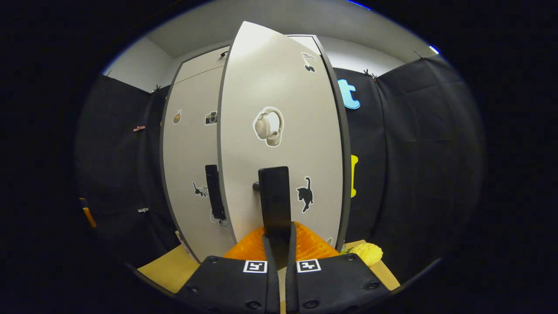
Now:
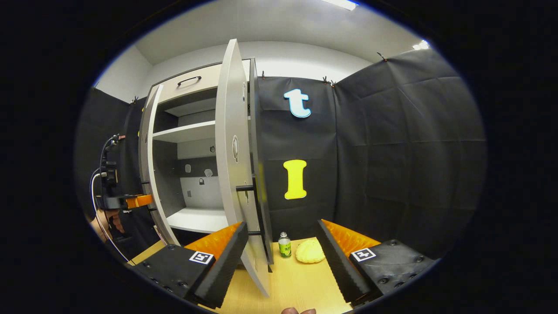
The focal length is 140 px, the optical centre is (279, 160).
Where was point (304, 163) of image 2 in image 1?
[356, 159]
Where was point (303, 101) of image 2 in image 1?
[351, 92]
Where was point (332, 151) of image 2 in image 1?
[381, 147]
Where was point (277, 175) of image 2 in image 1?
hidden
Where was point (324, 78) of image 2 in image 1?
[365, 71]
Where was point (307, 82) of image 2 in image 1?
[350, 73]
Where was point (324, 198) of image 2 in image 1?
[372, 197]
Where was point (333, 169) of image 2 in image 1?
[382, 167]
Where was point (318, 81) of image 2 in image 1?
[360, 74]
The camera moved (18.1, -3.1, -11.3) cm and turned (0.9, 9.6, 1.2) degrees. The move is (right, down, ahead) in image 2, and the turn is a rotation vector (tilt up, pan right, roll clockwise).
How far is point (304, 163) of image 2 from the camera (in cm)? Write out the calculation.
Same point in image 1: (356, 159)
Lens distortion: too large to triangulate
Depth: about 101.9 cm
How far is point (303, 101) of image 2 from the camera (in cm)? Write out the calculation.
Same point in image 1: (351, 92)
Lens distortion: too large to triangulate
Depth: about 103.0 cm
